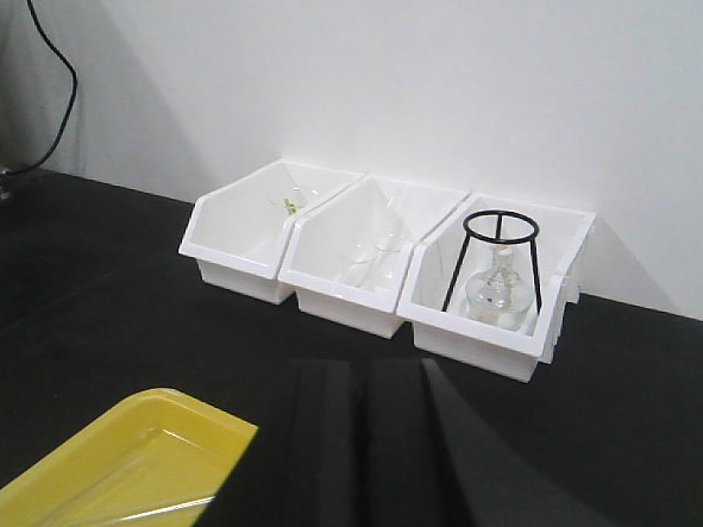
Using depth, how far is the point at 344,488 from the point at 263,491? I need it in m. Answer: 0.010 metres
Check whether the distance from the camera to the point at 581,251 is below 0.5 metres. Answer yes or no. Answer: No
Say the depth of the point at 263,491. I need it in m. Answer: 0.078 metres
Tell me how far into the scene the point at 43,63 sits, measured from the camera. I need it in m. Answer: 1.105 metres
